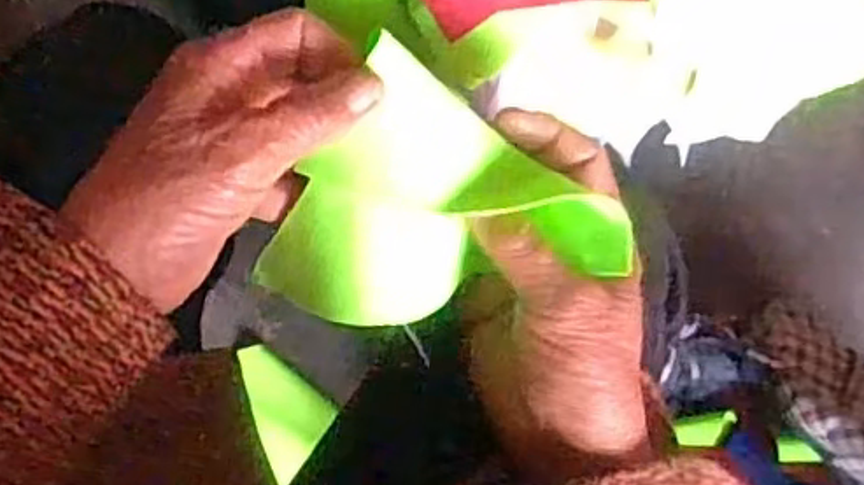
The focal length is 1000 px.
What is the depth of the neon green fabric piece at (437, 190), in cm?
36.4
